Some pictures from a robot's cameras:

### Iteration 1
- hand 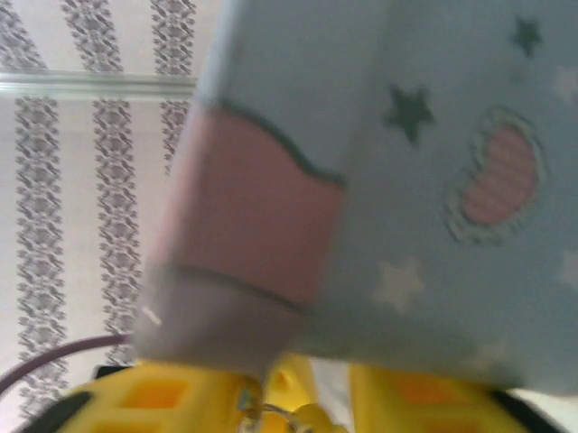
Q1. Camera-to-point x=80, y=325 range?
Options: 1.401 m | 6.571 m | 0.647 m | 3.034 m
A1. 0.647 m

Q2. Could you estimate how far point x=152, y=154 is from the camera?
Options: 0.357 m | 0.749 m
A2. 0.749 m

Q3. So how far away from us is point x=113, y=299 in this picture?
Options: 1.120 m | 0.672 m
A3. 0.672 m


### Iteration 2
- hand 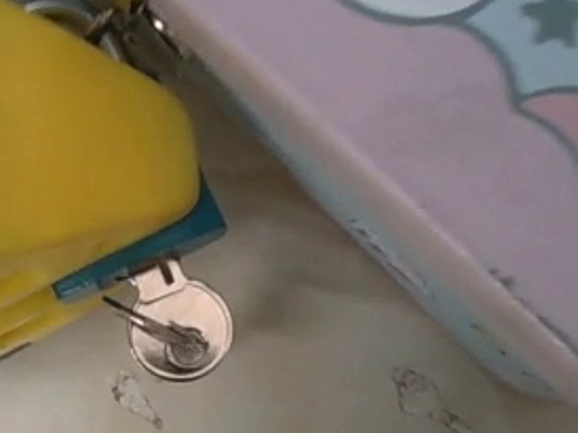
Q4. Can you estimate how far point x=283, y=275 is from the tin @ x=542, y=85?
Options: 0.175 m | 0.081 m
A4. 0.081 m

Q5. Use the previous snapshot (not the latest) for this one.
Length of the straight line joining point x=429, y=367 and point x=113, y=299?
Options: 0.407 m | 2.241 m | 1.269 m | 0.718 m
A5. 0.718 m


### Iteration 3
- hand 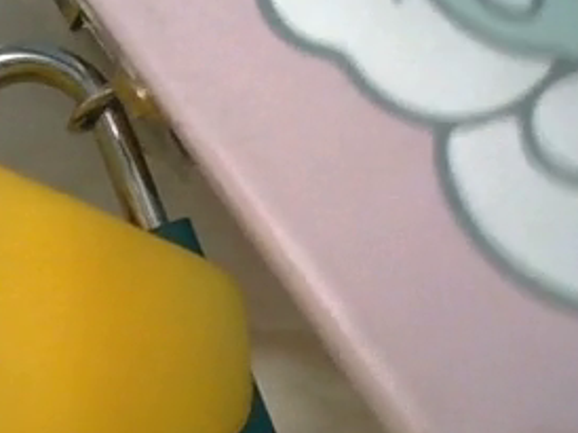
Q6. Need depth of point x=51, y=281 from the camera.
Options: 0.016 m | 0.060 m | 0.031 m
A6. 0.060 m

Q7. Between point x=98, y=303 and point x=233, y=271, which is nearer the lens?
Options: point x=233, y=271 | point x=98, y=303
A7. point x=98, y=303

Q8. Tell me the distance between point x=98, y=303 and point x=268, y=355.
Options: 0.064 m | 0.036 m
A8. 0.064 m


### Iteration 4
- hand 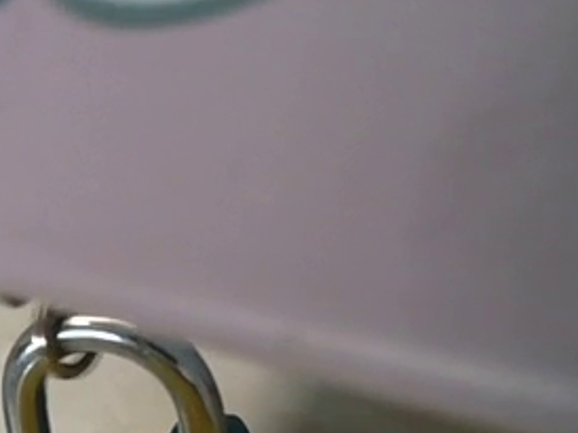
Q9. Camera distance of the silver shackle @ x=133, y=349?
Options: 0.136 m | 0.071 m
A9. 0.071 m

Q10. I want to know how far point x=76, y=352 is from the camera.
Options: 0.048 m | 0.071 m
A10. 0.071 m

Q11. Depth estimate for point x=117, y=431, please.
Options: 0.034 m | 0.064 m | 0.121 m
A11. 0.121 m

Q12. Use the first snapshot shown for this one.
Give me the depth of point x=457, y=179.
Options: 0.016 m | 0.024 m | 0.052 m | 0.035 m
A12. 0.052 m

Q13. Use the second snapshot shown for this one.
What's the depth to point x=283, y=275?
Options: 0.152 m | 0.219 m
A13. 0.152 m

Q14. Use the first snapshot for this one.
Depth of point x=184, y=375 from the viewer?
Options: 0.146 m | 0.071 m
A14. 0.071 m

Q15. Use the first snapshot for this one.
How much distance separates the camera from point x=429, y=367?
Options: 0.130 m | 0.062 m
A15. 0.062 m

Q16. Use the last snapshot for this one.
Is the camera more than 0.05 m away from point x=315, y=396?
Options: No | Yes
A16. Yes

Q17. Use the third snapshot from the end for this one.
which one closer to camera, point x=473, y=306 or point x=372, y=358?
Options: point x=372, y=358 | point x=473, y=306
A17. point x=473, y=306

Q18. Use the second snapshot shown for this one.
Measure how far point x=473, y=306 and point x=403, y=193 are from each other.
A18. 0.016 m

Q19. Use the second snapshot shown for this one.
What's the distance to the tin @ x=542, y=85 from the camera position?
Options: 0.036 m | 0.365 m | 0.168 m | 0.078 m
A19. 0.078 m

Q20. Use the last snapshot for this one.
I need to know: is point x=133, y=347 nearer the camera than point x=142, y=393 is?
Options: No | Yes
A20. Yes

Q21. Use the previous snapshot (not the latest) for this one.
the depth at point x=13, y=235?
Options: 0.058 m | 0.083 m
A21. 0.058 m

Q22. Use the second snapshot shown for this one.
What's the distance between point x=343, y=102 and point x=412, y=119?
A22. 0.007 m

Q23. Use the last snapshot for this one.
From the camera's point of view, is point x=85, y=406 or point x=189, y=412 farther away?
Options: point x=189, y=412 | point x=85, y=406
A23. point x=85, y=406

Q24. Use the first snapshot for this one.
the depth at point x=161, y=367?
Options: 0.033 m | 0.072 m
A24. 0.072 m

